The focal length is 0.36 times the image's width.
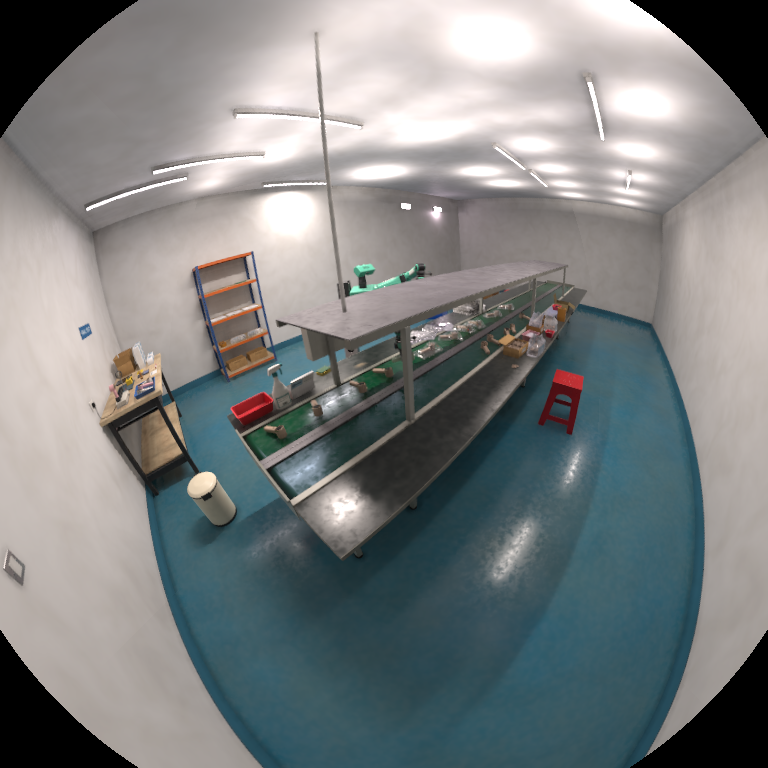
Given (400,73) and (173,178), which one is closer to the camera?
(400,73)

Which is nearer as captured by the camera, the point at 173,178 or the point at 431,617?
the point at 431,617

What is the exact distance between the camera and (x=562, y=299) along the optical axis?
356.4 centimetres

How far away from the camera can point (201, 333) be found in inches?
141.23

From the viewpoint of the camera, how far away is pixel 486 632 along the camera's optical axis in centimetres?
92.3

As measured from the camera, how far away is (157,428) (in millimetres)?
2342

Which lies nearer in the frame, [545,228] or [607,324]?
[607,324]

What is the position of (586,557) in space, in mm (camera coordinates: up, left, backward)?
(-1075, -1254, -1129)

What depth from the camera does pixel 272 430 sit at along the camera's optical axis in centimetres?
133.8

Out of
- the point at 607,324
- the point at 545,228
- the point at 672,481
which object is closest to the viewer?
the point at 672,481

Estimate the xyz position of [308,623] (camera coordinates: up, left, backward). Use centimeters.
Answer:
(-129.6, 40.8, -104.7)

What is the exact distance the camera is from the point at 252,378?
3.76 m

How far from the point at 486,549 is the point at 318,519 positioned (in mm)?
1105

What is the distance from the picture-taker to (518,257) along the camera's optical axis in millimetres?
6568

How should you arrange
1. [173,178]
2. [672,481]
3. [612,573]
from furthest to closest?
[173,178] > [672,481] > [612,573]

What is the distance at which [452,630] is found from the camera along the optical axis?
38.24 inches

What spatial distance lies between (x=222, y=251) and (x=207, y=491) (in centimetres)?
362.4

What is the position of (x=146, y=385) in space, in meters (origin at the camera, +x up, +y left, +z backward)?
(-0.013, 2.006, -1.711)

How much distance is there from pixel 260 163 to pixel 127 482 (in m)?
3.60

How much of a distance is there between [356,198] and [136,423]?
5.47 meters

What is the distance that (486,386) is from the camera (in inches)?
62.54

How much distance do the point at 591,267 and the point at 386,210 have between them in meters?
5.34

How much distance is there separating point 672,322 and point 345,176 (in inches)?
247.88
